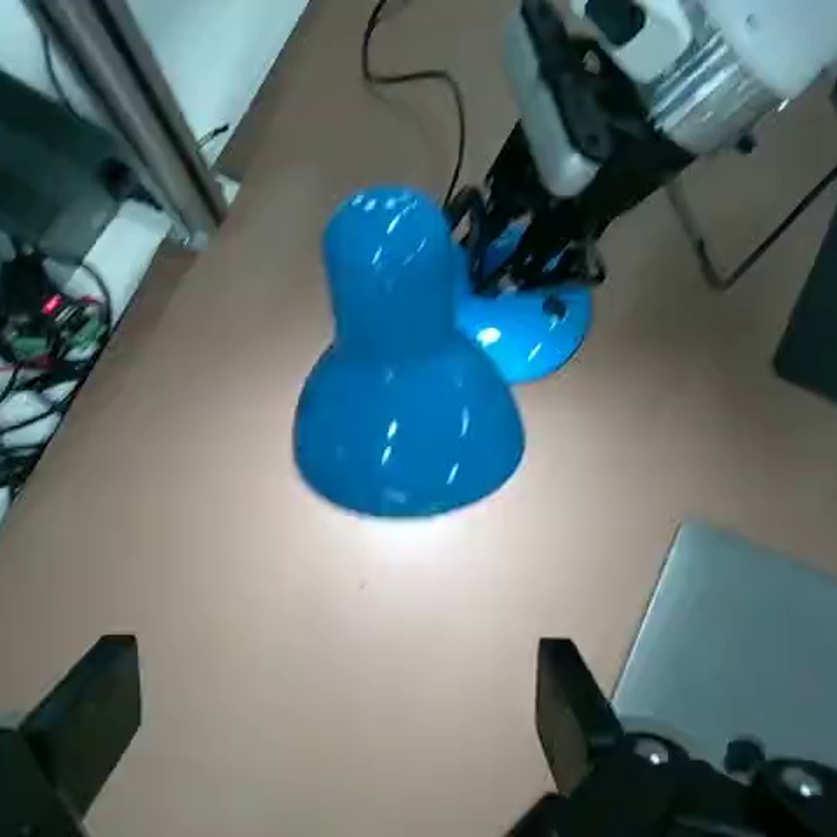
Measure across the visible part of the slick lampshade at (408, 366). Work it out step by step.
Actual size: about 13.5 cm
Edges: (408, 189), (408, 517)
Apparent size = 517 - 189 = 328 px
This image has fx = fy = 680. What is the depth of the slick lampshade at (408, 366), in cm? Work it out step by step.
Depth = focal length * actual size / apparent size = 680 * 13.5 / 328 = 28.0 cm
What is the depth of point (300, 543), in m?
0.556
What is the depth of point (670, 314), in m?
0.582
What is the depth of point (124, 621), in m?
0.549
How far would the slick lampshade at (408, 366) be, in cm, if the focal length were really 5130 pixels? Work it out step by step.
Depth = focal length * actual size / apparent size = 5130 * 13.5 / 328 = 211.1 cm
